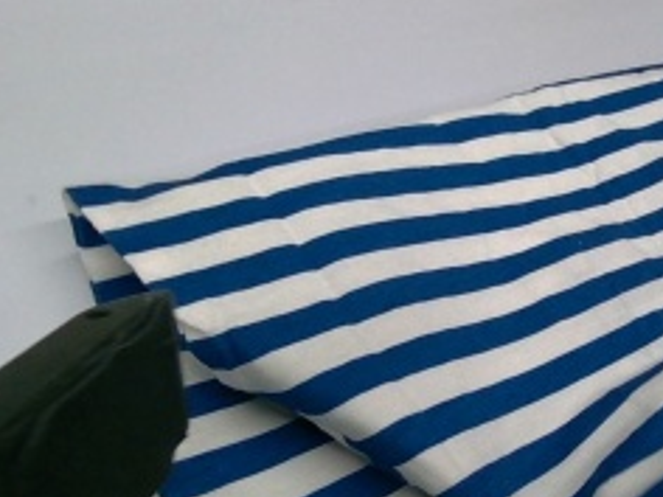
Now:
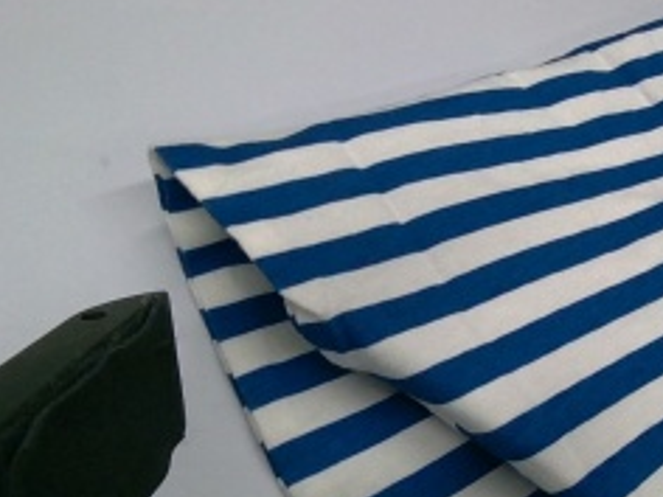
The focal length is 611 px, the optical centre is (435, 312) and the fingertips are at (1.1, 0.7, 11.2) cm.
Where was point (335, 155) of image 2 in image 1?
[238, 187]
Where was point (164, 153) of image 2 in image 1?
[73, 192]
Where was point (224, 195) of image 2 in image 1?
[124, 227]
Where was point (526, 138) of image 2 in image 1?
[433, 171]
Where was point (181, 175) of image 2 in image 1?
[86, 211]
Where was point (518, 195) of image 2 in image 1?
[418, 222]
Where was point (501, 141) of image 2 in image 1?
[407, 173]
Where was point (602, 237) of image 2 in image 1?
[494, 270]
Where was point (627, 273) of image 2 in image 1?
[512, 306]
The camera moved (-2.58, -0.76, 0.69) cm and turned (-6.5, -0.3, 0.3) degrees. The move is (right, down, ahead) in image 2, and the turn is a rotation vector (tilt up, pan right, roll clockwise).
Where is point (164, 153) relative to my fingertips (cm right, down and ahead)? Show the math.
In image 1: (73, 192)
Lens distortion: small
Corrected for the turn = (73, 192) rotated by (6.5, 0.3, -0.3) degrees = (66, 121)
Parallax in x = 66 − 164 = -98 px
Pixels from centre = 66 − 435 = -369 px
Depth = (focal length × move right − pixels from centre × move ahead) / parallax = (611 × (-2.58) − (-369) × 0.69) / (-98) = (-1576.38 − (-254.61)) / (-98) = -1321.77 / (-98) = 13.5 cm
Right of the camera = (x − centre x) × depth / focal length = (164 − 435) × 13.5 / 611 = -6.0 cm
Down from the camera = (y − centre y) × depth / focal length = (153 − 312) × 13.5 / 611 = -3.5 cm
From the fingertips = (right, down, depth) − fingertips = (-6.0, -3.5, 13.5) − (1.1, 0.7, 11.2) = (-7.1, -4.2, 2.3) cm
Would the fingertips close on that exact spot? no
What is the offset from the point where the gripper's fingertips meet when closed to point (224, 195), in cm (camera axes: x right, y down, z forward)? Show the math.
In image 1: (124, 227)
Lens distortion: small
Corrected for the turn = (124, 227) rotated by (6.5, 0.3, -0.3) degrees = (120, 157)
Parallax in x = 120 − 224 = -104 px
Pixels from centre = 120 − 435 = -315 px
Depth = (focal length × move right − pixels from centre × move ahead) / parallax = (611 × (-2.58) − (-315) × 0.69) / (-104) = (-1576.38 − (-217.35)) / (-104) = -1359.03 / (-104) = 13.1 cm
Right of the camera = (x − centre x) × depth / focal length = (224 − 435) × 13.1 / 611 = -4.5 cm
Down from the camera = (y − centre y) × depth / focal length = (195 − 312) × 13.1 / 611 = -2.5 cm
From the fingertips = (right, down, depth) − fingertips = (-4.5, -2.5, 13.1) − (1.1, 0.7, 11.2) = (-5.6, -3.2, 1.9) cm
Would the fingertips close on that exact spot? no
